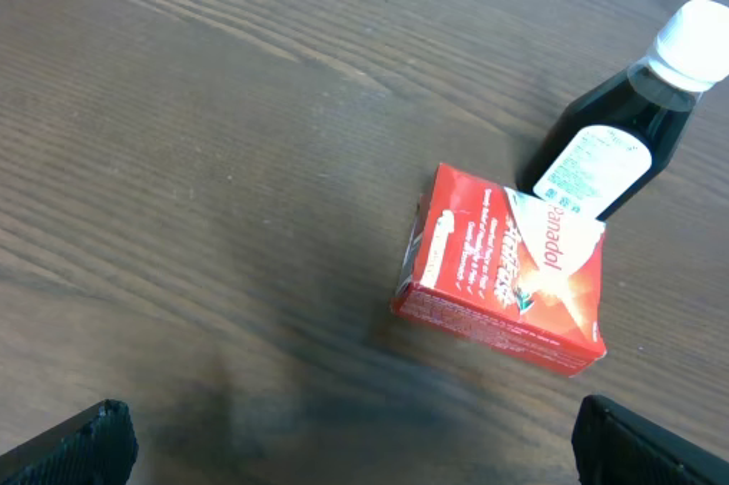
The hand is nearer to either the white cap or the red Panadol box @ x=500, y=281, and that one is the red Panadol box.
